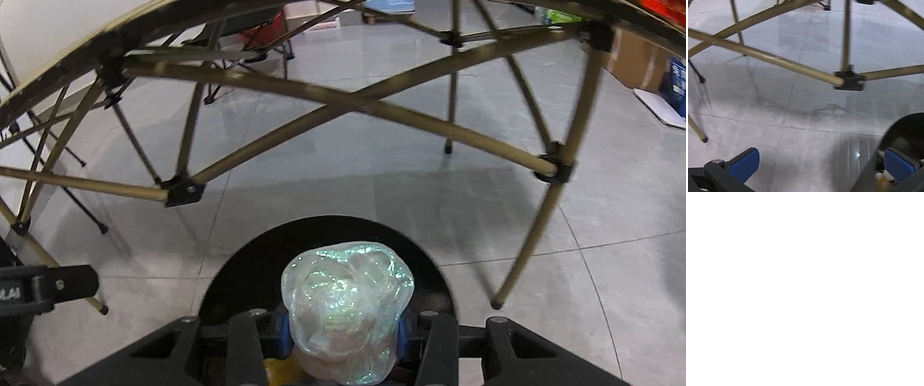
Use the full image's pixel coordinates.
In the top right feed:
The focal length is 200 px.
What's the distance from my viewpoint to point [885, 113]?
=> Roughly 62.6cm.
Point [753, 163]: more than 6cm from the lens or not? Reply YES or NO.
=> YES.
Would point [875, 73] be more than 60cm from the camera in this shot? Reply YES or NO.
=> NO.
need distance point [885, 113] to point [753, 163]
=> Roughly 58.7cm.
